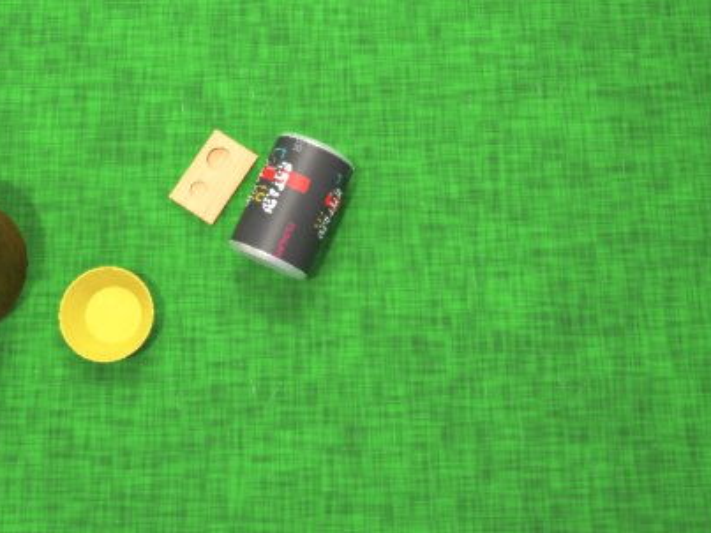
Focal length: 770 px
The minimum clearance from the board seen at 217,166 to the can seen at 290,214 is 20 millimetres.
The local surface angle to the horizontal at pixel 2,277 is 89 degrees.
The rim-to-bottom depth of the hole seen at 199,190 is 5 millimetres.
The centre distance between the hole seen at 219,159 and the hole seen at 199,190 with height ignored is 34 millimetres.
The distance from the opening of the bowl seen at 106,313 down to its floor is 26 millimetres.
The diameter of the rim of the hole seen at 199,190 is 17 millimetres.
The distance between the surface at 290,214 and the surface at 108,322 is 196 millimetres.
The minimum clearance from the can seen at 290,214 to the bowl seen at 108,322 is 81 millimetres.
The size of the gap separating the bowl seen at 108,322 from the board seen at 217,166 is 78 millimetres.
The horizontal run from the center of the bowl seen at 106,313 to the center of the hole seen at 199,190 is 135 millimetres.
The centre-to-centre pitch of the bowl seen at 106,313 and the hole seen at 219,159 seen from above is 169 millimetres.
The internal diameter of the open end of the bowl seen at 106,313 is 78 millimetres.
